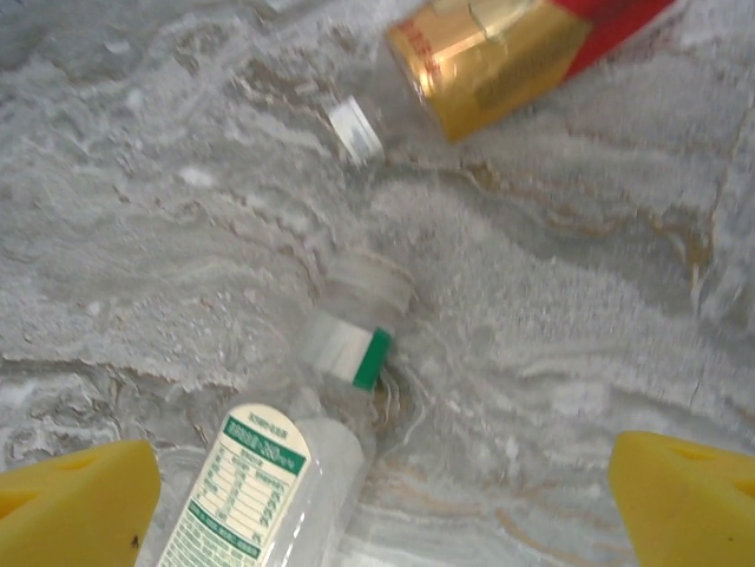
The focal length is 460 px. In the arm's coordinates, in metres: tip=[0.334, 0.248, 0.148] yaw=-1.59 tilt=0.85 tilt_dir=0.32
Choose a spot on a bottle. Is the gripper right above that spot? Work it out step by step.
Bottle: pixel (278, 483)
Spot straight below the gripper: (485, 451)
Gap right in the picture ≈ -0.066 m
Gap up in the picture ≈ -0.010 m
Picture right, in the arm's axes = (cos(yaw), sin(yaw)) = (cos(-1.59), sin(-1.59)) = (-0.019, -1.000)
Picture up, in the arm's axes = (-sin(yaw), cos(yaw)) = (1.000, -0.019)
Move = gap right × picture right + gap up × picture up = -0.066 × (-0.019, -1.000) + (-0.010) × (1.000, -0.019) = (-0.009, 0.066) m
New position = tip + move = (0.334, 0.248) + (-0.009, 0.066) = (0.325, 0.314) m
Length of the move = √((-0.009)² + 0.066²) = 0.067 m
Lined up (within 0.02 m)? 0.067 ≥ 0.02, so no
